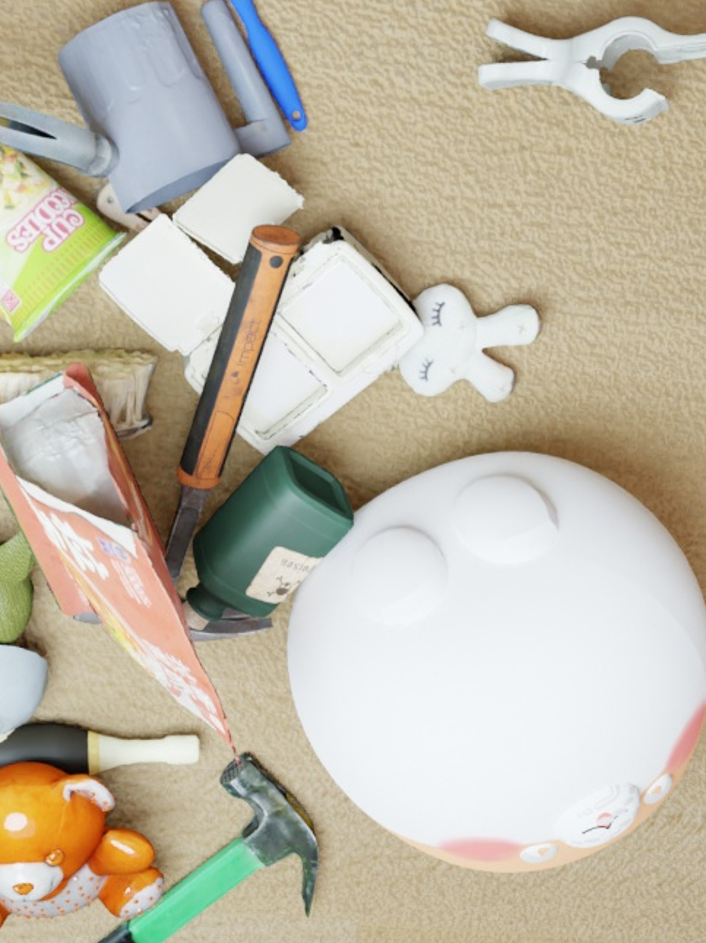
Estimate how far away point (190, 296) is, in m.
0.84
